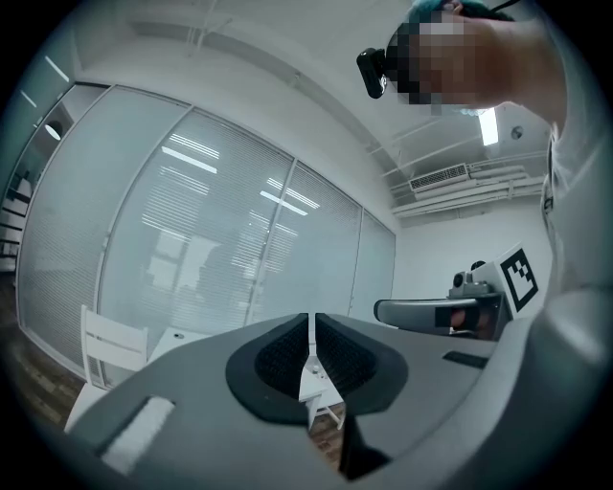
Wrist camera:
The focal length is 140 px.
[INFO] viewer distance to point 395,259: 2.30 m
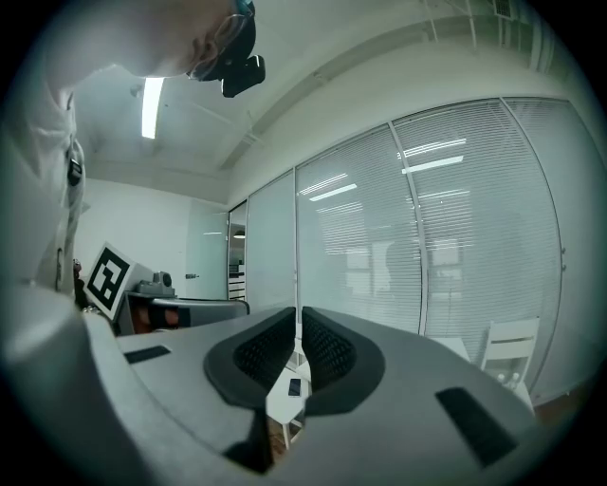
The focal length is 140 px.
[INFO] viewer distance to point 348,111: 1.12 m
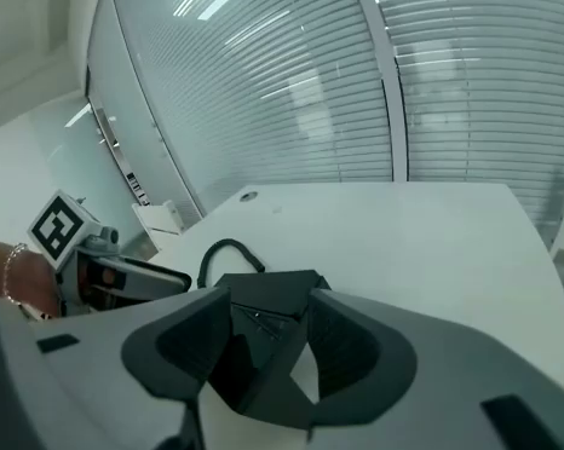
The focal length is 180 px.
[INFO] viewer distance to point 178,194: 1.11 m
